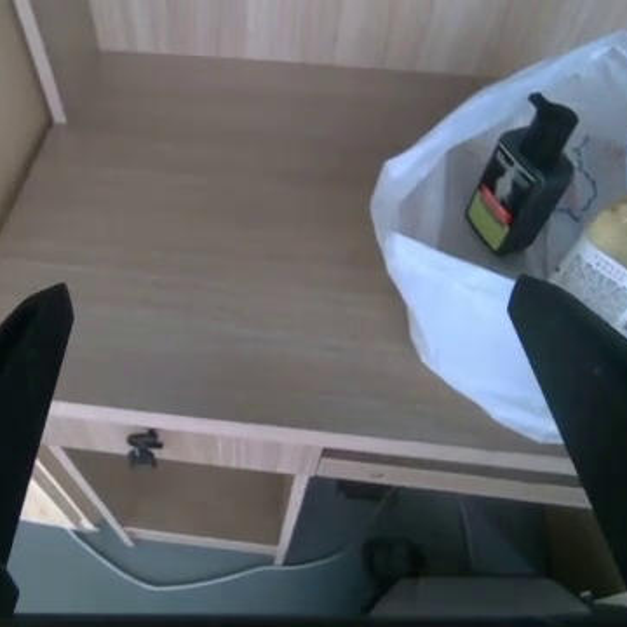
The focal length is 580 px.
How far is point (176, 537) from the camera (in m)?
0.98
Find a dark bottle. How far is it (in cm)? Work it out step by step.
Position in the image: (526, 175)
Edge pixels: (491, 247), (561, 107)
Size in the image = sqrt((561 - 491)^2 + (247 - 107)^2) = 157 px
True size ≈ 13.0 cm
Depth = focal length * true size / size in the image = 580 * 13.0 / 157 = 48.0 cm
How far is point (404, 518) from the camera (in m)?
1.09
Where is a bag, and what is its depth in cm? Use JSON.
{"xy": [612, 79], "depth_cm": 48.4}
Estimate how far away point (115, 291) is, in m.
0.51
